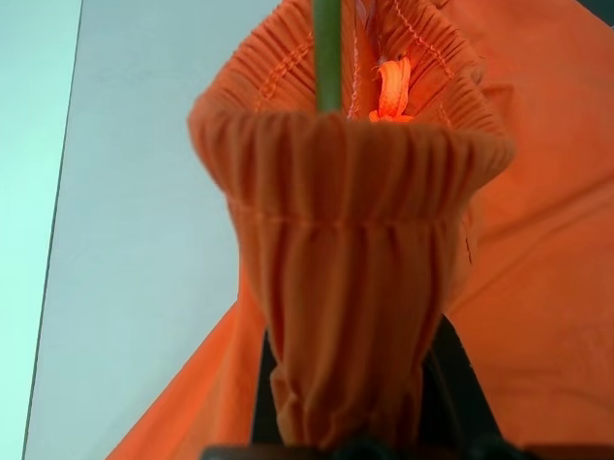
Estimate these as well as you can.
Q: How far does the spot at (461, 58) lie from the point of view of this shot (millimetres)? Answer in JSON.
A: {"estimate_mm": 96}
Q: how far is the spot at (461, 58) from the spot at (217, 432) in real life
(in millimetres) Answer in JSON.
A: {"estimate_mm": 150}
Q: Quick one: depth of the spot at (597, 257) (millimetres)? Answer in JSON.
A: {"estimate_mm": 162}
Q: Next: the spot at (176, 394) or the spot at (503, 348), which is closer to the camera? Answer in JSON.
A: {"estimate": "spot at (503, 348)"}
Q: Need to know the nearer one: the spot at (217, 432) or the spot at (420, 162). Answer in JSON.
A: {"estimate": "spot at (420, 162)"}
